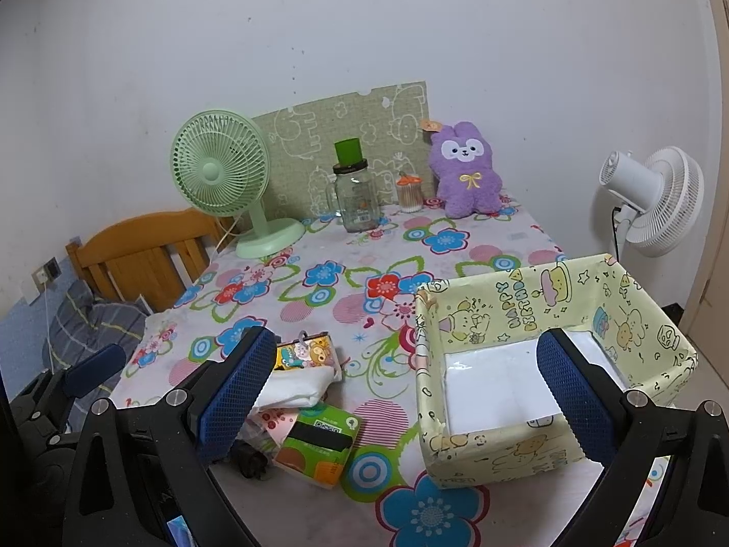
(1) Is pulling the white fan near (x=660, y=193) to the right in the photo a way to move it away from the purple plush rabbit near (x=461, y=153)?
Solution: Yes
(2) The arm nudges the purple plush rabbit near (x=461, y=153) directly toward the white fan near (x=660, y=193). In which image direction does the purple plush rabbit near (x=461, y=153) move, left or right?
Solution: Right
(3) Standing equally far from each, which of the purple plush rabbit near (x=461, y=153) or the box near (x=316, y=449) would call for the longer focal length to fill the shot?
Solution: The box
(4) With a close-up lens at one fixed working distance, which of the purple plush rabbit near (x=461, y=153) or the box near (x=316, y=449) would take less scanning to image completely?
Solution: The box
